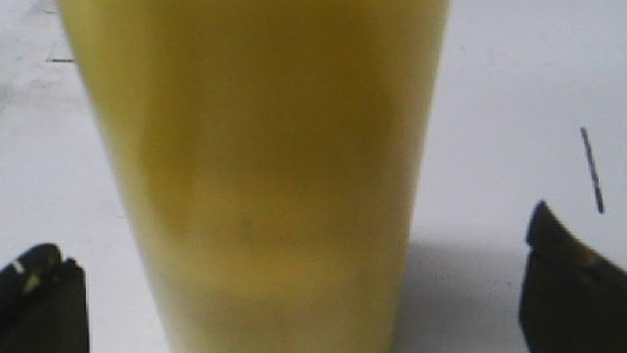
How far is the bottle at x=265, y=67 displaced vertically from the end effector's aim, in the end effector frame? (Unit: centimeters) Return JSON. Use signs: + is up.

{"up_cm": 4.5}

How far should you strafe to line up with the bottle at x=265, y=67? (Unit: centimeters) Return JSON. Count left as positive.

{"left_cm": 0.6}

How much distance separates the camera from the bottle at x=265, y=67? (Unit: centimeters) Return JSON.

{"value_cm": 8.6}

